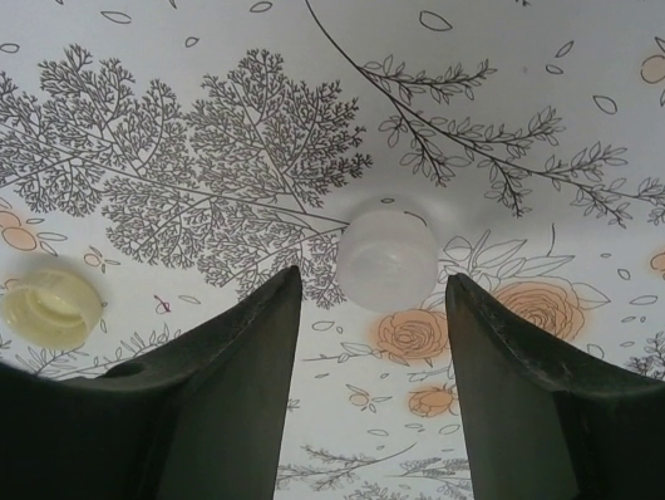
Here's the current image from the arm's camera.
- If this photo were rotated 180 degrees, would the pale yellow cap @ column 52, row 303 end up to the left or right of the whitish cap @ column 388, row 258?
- Right.
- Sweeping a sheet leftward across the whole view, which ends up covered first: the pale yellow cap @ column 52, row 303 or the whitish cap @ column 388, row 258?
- The whitish cap.
